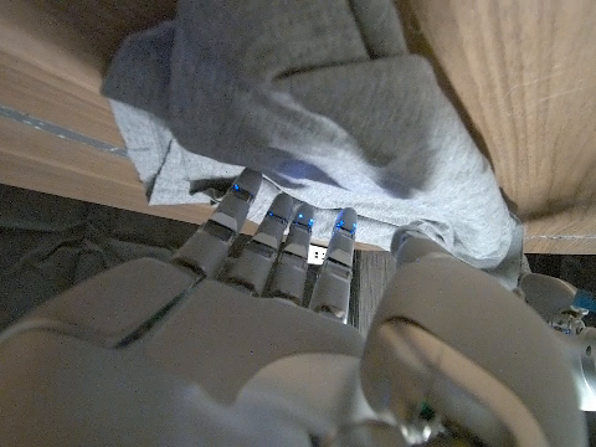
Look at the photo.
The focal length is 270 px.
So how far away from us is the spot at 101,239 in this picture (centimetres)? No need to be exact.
about 42 centimetres
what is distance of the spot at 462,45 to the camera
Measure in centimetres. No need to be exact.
about 9 centimetres
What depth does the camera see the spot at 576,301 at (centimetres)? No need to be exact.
about 23 centimetres
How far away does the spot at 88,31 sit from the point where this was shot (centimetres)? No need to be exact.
about 10 centimetres
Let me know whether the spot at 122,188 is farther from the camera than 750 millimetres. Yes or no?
no
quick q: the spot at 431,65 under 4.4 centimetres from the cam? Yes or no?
no
